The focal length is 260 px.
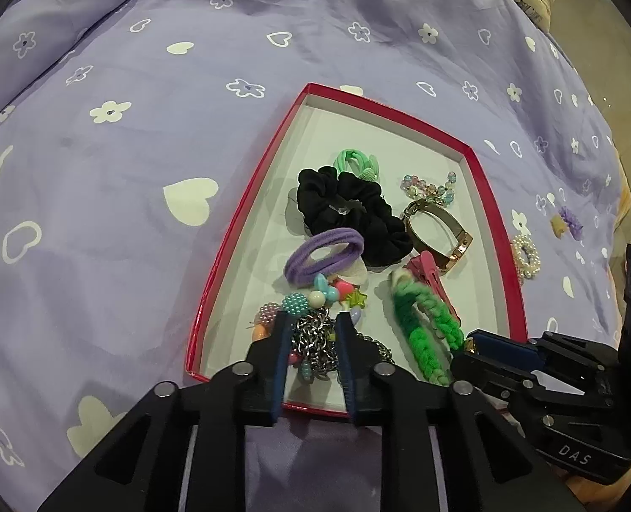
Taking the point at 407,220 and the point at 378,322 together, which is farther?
the point at 407,220

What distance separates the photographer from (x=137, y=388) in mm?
88

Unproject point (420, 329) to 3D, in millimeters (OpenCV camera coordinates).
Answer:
(63, 44, 144)

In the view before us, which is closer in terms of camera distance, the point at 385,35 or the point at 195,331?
the point at 195,331

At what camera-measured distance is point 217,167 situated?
16.9 centimetres

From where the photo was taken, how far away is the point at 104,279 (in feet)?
0.36

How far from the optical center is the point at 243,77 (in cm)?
23.3

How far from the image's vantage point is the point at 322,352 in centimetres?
12.7

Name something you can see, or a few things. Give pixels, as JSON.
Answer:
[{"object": "silver chain", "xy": [314, 343]}]

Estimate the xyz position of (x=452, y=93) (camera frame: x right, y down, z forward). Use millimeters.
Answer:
(245, -287, 351)

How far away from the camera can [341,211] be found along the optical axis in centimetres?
17.4

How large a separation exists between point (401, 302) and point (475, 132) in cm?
35.8

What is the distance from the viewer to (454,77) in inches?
14.14

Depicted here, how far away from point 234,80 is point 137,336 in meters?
0.26

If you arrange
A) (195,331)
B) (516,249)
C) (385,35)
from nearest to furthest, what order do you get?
(195,331), (516,249), (385,35)

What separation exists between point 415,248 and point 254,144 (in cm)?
14.8

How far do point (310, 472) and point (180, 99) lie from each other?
0.30 metres

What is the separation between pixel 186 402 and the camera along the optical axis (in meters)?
0.07
